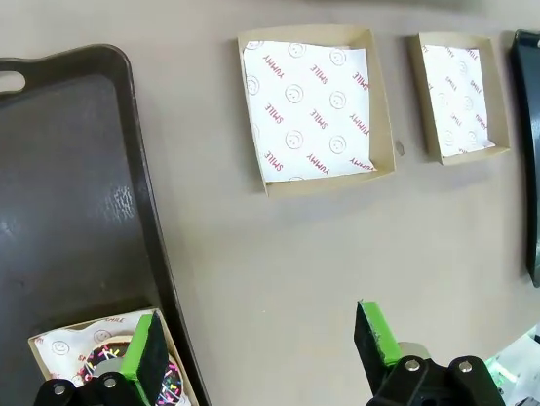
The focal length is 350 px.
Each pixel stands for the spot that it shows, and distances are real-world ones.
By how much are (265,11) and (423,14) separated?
0.642ft

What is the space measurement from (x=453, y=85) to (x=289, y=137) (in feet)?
0.72

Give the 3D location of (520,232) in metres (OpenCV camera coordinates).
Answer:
(0.372, 0.043, 0.431)

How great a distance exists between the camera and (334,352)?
0.36m

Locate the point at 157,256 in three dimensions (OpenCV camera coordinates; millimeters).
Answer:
(-99, 47, 297)

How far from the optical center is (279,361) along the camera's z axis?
0.35m

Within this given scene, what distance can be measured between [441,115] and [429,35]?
92 millimetres

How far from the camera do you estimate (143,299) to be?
30.1cm

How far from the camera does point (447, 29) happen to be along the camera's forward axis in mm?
360

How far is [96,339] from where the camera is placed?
0.870 ft

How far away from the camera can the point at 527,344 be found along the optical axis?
2.077 ft

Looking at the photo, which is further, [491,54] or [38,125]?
[491,54]

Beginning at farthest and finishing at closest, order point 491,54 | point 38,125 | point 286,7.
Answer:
point 491,54, point 286,7, point 38,125

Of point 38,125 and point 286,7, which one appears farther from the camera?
point 286,7

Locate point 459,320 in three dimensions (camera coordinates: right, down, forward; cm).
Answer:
(25.9, 15.9, 41.5)

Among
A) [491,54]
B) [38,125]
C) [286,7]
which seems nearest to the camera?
[38,125]

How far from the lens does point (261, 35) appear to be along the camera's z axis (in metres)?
0.29

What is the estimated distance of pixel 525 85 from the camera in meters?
0.38

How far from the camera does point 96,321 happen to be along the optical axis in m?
0.27

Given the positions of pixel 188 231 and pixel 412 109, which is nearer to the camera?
pixel 188 231

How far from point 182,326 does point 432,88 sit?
36.1 centimetres

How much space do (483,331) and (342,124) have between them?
37.9cm

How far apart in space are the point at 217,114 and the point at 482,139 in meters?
0.32
